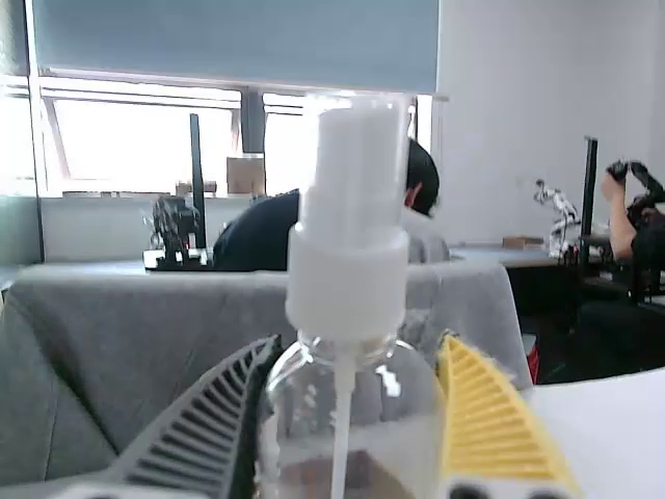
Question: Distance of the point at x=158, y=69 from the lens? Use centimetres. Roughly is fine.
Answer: 225 centimetres

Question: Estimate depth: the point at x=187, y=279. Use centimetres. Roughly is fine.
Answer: 39 centimetres

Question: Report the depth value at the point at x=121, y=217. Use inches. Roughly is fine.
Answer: 83 inches

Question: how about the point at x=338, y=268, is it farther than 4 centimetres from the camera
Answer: yes

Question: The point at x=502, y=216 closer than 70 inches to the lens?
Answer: no

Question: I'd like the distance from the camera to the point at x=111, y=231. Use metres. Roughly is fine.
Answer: 2.11 metres

